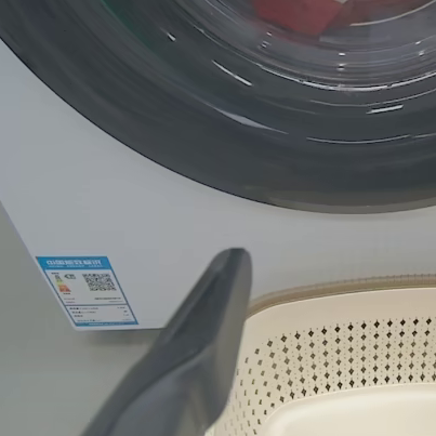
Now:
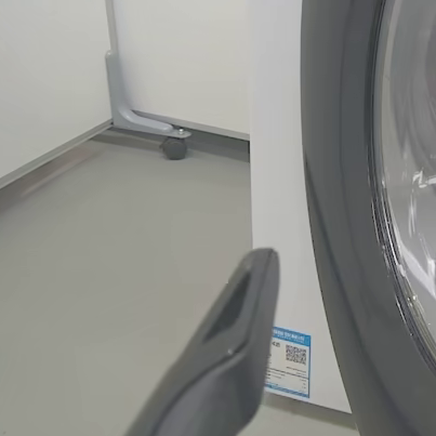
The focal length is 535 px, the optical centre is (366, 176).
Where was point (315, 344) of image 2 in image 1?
[113, 262]
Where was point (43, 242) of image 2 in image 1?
out of view
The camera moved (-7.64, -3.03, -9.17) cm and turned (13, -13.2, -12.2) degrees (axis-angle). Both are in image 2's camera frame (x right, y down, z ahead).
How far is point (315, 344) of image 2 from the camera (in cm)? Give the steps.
In image 1: (113, 262)
Lens distortion: small
Without the rotation = (113, 262) rotated by (-13, 13.2, 12.2) degrees = (218, 338)
Disparity in x = 218 - 315 = -97 px
Pixels from centre = 218 - 366 = -148 px
Depth = (focal length * move right - pixels from centre * move ahead) / disparity = (535 * (-7.64) - (-148) * (-9.17)) / (-97) = (-4087.4 - 1357.16) / (-97) = -5444.56 / (-97) = 56.1 cm
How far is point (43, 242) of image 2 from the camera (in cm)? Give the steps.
In image 1: out of view, so can't triangulate
Estimated depth: about 84.0 cm
